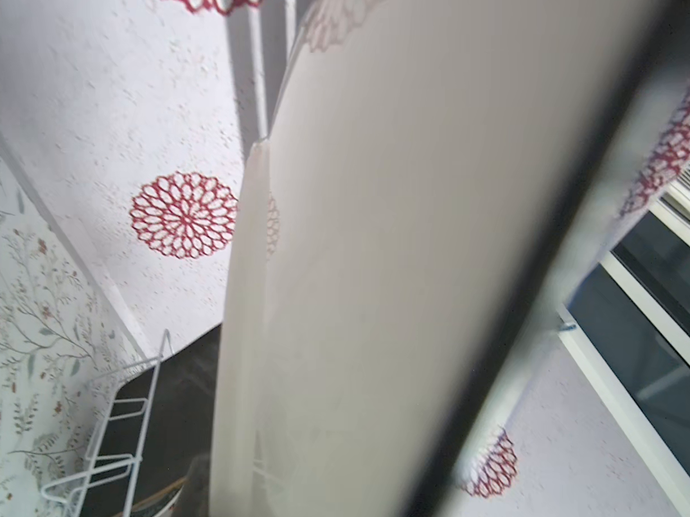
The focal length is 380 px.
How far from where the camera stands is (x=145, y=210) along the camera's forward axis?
0.503 meters

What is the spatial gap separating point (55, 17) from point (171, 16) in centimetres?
11.1

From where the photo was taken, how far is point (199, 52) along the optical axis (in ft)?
1.251

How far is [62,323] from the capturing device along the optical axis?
0.401 metres

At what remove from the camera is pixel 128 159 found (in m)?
0.437

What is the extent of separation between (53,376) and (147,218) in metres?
0.240

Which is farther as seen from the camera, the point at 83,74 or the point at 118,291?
the point at 118,291

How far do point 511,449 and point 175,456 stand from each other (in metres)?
0.757

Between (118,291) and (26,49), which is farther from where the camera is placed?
(118,291)

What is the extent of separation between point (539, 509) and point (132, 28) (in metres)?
0.999

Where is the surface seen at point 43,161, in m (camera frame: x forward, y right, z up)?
(0.393, -0.372, 0.116)

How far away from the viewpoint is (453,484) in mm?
80

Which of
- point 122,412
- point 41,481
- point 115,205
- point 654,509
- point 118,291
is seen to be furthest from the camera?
point 654,509

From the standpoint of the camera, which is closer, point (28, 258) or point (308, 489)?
point (308, 489)

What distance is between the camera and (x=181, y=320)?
715mm

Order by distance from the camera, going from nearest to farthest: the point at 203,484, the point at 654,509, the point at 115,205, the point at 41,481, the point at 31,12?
the point at 203,484, the point at 31,12, the point at 41,481, the point at 115,205, the point at 654,509

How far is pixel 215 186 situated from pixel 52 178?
21.6 cm

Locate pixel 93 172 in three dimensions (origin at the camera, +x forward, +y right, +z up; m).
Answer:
(0.432, -0.329, 0.107)

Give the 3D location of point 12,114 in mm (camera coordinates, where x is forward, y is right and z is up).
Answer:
(345, -370, 154)

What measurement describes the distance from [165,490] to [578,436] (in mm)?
885

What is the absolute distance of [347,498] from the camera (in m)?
0.074

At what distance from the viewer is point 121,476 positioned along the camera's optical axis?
340mm

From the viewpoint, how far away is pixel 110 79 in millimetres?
365
